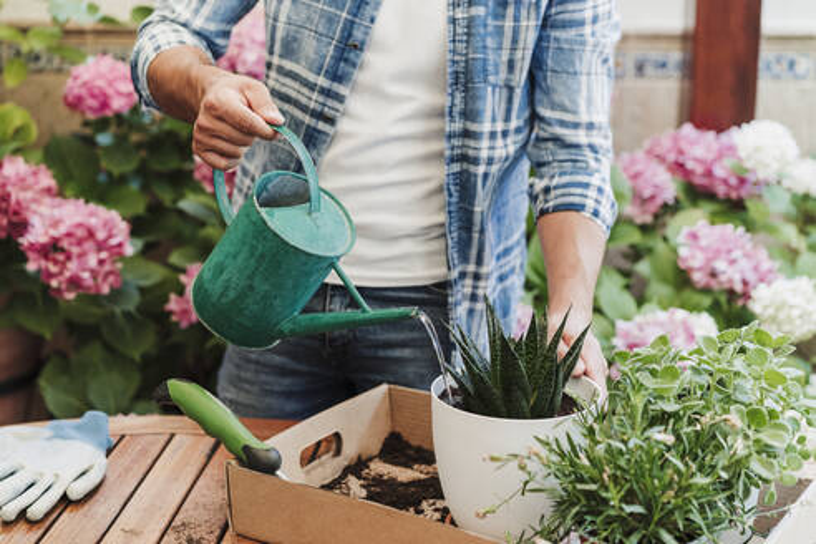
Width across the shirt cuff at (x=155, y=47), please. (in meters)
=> 0.097 m
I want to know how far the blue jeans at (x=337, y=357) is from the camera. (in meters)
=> 1.748 m
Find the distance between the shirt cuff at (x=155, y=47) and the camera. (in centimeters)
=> 160.5 cm
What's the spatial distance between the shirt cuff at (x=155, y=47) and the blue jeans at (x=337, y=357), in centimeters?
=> 47.0 cm
